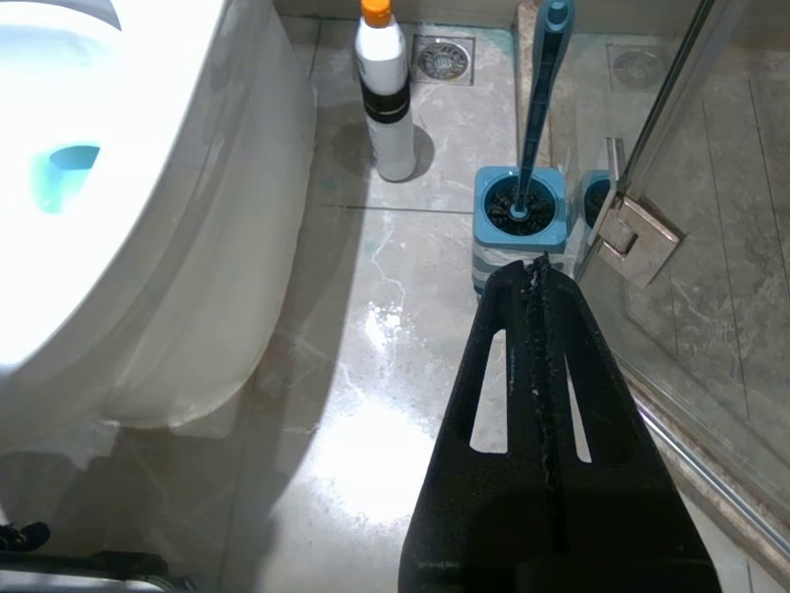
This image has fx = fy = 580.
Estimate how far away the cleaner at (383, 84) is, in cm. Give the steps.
Real span ≈ 5.5 cm
Edge pixels: (362, 87), (407, 82)
Apparent span = √((407 − 362)² + (87 − 82)²) = 45 px
Depth = focal length × real span / apparent span = 580 × 5.5 / 45 = 70.9 cm
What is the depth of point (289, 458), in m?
0.685
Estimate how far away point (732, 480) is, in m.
0.641
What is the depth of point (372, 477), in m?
0.680
